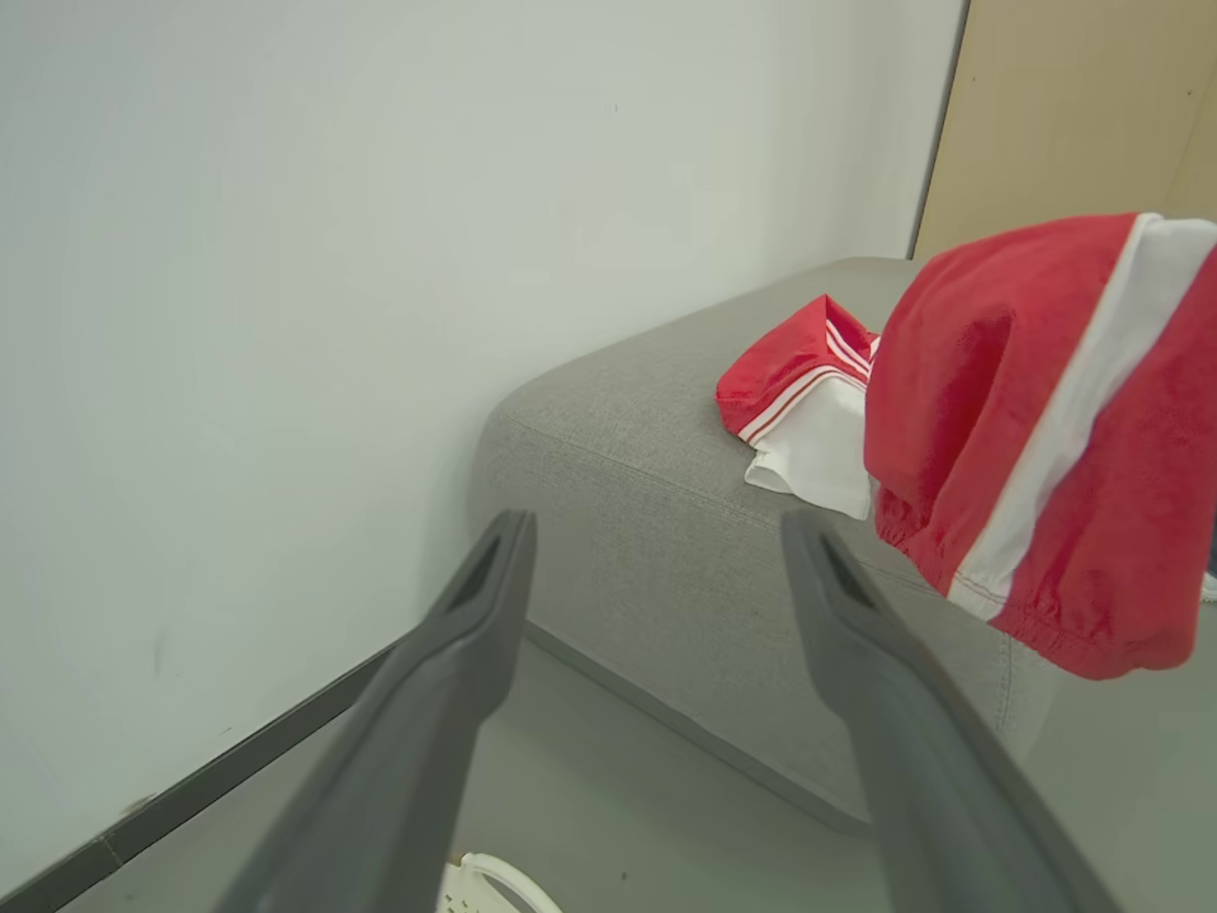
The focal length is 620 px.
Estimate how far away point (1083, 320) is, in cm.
23.2
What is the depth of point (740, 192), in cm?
97.2
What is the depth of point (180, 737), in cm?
53.5
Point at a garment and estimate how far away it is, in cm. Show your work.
Pixel: (1052, 382)
Edges: (1013, 636), (1075, 218)
Apparent span = sqrt((1075 - 1013)^2 + (636 - 218)^2) = 423 px
Actual span ≈ 17.5 cm
Depth = focal length * actual span / apparent span = 620 * 17.5 / 423 = 25.7 cm
